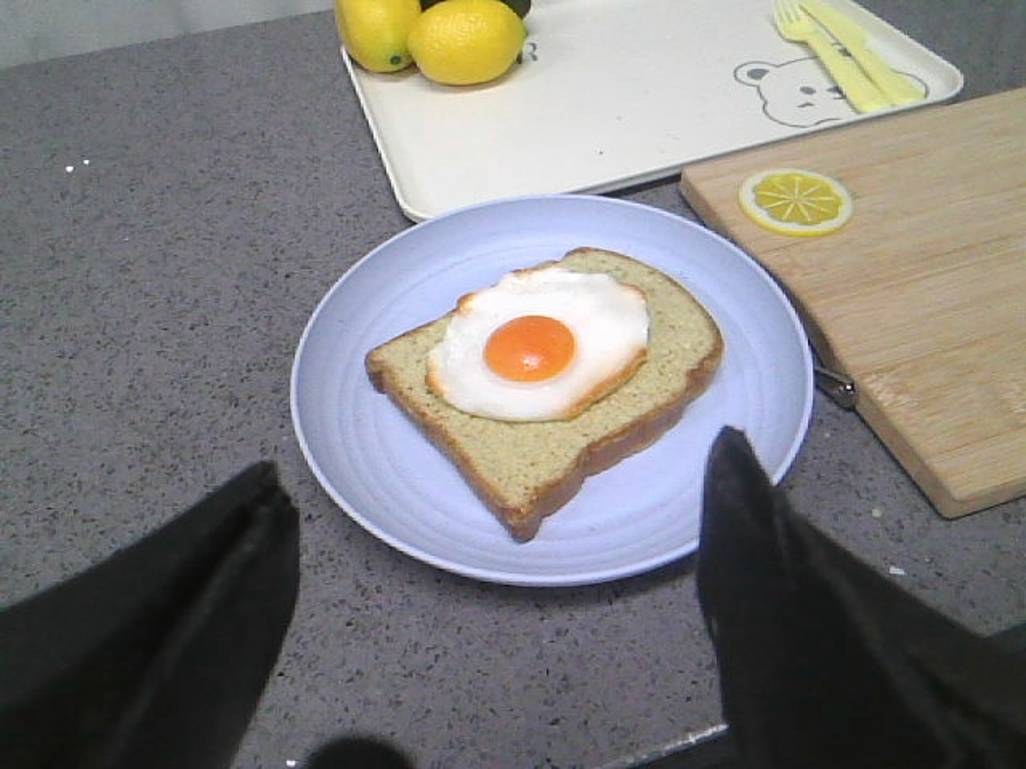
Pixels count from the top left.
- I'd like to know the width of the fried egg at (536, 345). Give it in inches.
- 3.6 inches
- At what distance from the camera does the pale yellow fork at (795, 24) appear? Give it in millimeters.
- 588 millimeters
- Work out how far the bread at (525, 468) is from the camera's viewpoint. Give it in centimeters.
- 31.2 centimeters
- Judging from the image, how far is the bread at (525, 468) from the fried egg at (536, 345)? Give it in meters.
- 0.056 meters
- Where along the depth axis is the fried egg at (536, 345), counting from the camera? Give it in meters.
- 0.338 meters
